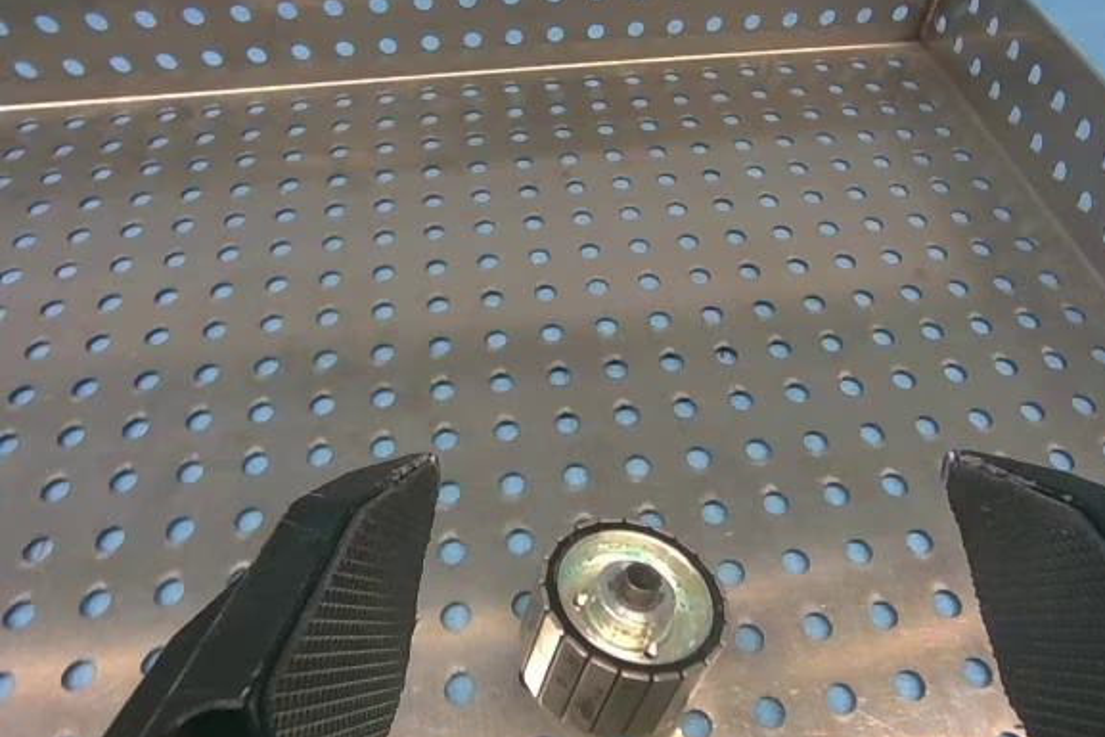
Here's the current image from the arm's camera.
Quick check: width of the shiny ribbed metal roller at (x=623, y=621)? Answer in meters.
About 0.04 meters across.
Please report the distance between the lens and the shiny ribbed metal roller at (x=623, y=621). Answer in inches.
I'd estimate 6 inches.
